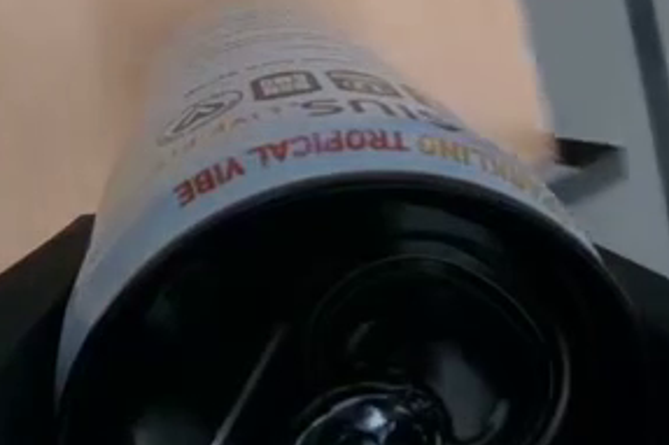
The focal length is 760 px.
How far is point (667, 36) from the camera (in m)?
1.589
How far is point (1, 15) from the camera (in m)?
0.214
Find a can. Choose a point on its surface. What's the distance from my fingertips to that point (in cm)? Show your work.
Where the fingertips would meet: pixel (325, 245), depth: about 10.9 cm
Can: pixel (346, 357), depth: about 7.2 cm
Forward = object depth - fingertip depth = 7.2 - 10.9 = -3.7 cm
Right of the fingertips: about -0.2 cm
Down from the fingertips: about 0.5 cm
Total distance = sqrt(forward^2 + right^2 + down^2) = sqrt((-3.7)^2 + (-0.2)^2 + 0.5^2) = 3.7 cm
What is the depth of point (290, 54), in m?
0.113
